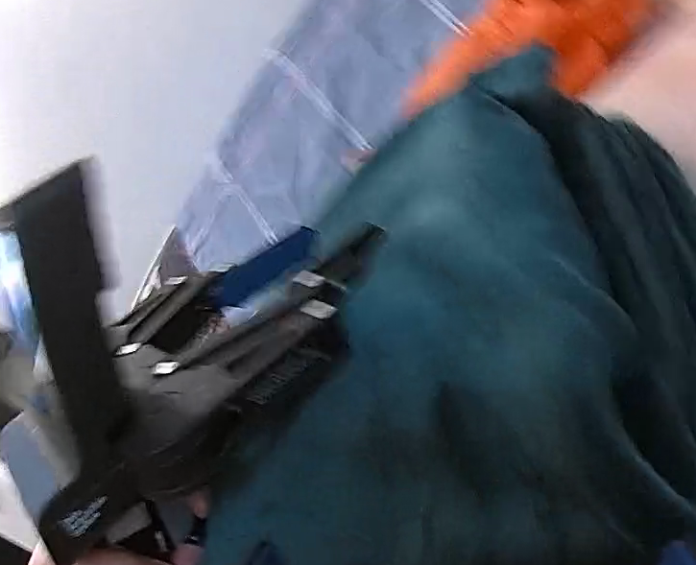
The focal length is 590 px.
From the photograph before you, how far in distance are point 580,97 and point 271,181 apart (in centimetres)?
101.0

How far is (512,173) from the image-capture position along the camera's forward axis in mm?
188

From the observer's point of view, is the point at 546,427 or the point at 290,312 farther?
the point at 290,312

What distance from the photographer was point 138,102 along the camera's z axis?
1502 mm

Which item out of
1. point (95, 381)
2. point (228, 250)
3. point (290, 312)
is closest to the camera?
point (95, 381)

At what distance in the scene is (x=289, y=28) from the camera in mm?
1228

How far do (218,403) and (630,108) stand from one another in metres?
0.255

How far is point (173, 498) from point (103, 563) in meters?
0.040

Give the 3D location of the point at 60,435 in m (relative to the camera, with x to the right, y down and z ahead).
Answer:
(-0.090, 0.042, 0.163)

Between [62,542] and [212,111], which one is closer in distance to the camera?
[62,542]

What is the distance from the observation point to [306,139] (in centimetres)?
124.7

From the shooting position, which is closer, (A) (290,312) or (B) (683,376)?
(B) (683,376)

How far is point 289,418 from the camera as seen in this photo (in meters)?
0.177

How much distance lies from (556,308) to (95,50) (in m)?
1.652

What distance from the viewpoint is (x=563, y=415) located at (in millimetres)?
135

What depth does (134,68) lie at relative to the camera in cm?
145.8

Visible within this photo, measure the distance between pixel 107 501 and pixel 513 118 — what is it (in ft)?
0.613

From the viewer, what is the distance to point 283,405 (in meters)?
0.178

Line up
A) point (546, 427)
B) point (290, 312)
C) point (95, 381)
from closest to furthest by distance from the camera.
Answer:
1. point (546, 427)
2. point (95, 381)
3. point (290, 312)

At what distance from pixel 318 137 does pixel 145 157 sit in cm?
61.7

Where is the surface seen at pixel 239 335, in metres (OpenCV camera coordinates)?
(-0.036, 0.017, 0.196)

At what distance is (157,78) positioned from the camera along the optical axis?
1458mm

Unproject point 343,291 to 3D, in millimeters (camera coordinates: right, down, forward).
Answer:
(-2, 3, 207)
